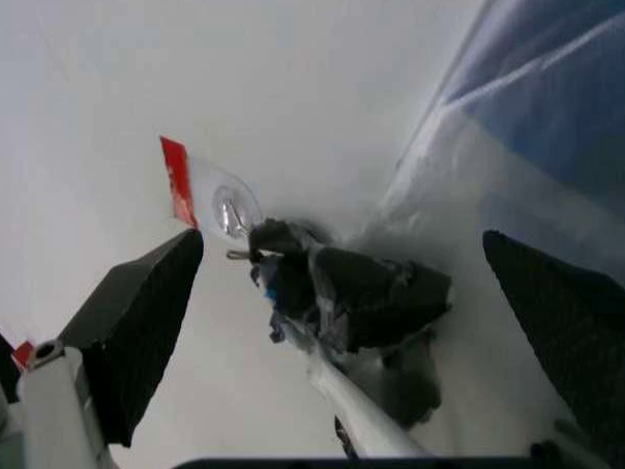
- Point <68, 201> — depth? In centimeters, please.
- 37.4 cm.
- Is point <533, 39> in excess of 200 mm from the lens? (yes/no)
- No.
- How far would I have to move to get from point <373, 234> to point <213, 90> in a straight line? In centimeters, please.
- 11.5 cm.
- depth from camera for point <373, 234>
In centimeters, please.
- 17.3 cm.
